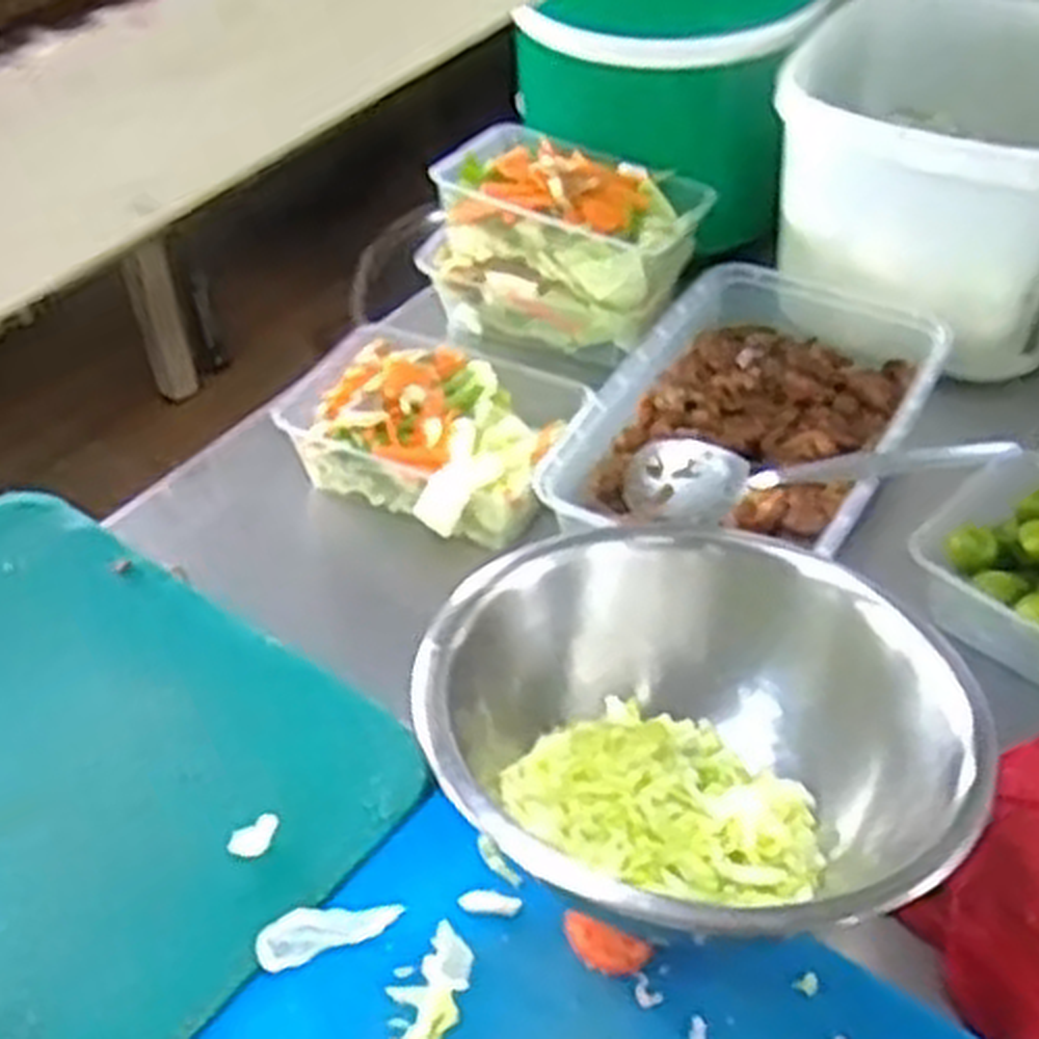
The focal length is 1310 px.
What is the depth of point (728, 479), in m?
0.70
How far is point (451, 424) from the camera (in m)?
0.78
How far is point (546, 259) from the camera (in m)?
0.86
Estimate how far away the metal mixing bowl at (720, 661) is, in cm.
56.9
